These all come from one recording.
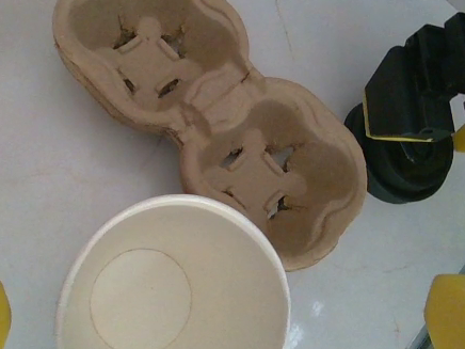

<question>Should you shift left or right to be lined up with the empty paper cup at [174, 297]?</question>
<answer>left</answer>
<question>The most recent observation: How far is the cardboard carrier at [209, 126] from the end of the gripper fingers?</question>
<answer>roughly 15.5 centimetres</answer>
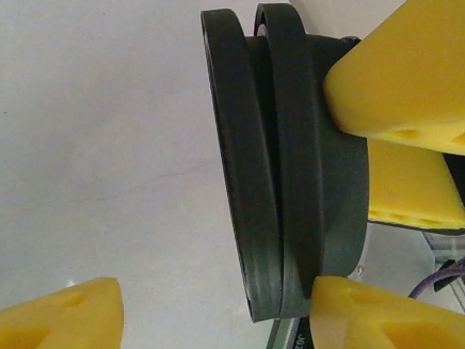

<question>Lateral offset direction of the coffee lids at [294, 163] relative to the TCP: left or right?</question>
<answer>right</answer>
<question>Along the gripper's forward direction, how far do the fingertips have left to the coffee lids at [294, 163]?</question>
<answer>roughly 0.7 centimetres</answer>
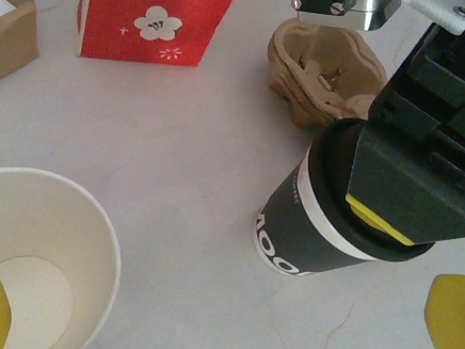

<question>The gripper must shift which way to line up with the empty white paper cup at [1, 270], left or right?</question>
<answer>left</answer>
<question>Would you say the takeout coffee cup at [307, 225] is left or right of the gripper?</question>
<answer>right</answer>
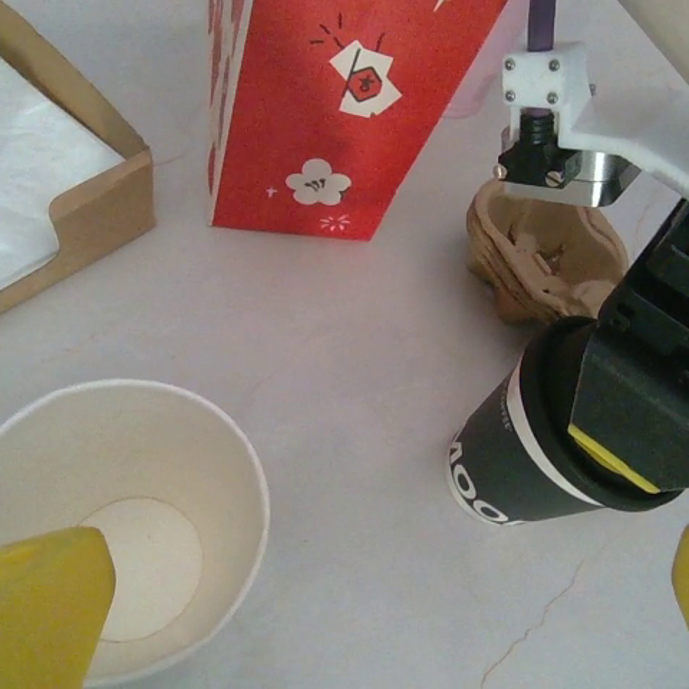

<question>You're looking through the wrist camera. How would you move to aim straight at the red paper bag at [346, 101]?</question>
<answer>left by 2.1 centimetres and up by 5.9 centimetres</answer>
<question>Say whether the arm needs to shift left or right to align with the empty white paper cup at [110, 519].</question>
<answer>left</answer>
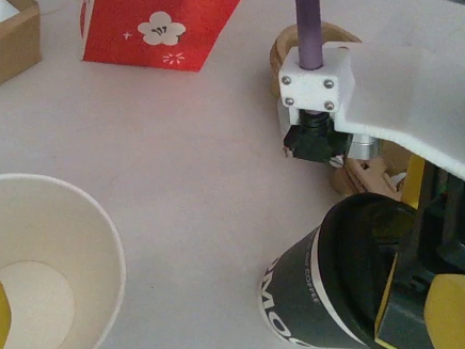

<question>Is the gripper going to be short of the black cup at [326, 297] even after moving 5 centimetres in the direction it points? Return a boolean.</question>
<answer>true</answer>
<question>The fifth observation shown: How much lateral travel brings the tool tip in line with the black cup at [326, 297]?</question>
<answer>right by 5.8 centimetres</answer>
